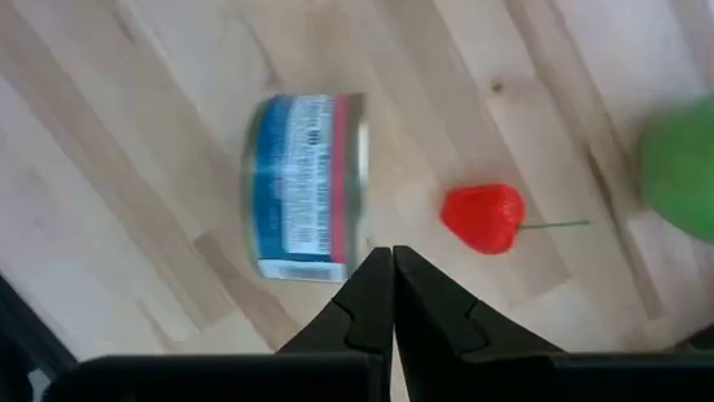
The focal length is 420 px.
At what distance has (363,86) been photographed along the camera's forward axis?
22.0 centimetres

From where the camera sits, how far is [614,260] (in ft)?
0.826

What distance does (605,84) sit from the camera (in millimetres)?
227

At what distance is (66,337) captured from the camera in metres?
0.242

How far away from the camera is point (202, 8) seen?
0.680ft

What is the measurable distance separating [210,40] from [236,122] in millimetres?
42

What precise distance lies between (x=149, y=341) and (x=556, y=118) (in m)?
0.264

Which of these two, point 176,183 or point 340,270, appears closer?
point 340,270

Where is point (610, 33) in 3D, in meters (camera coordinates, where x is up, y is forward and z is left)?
(0.090, 0.221, -0.136)

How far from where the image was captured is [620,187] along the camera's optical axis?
0.793ft

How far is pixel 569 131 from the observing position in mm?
232

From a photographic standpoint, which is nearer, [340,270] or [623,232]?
[340,270]

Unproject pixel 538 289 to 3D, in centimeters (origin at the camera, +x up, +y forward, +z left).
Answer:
(-5.4, 25.3, -10.9)

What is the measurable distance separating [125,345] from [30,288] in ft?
0.197

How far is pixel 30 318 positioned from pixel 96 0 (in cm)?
17.8

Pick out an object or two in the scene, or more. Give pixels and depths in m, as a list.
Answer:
- stem [553, 226]: 0.245 m
- blue-and-red can [303, 189]: 0.150 m
- green apple [713, 162]: 0.185 m

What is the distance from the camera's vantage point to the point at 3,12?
0.202 m
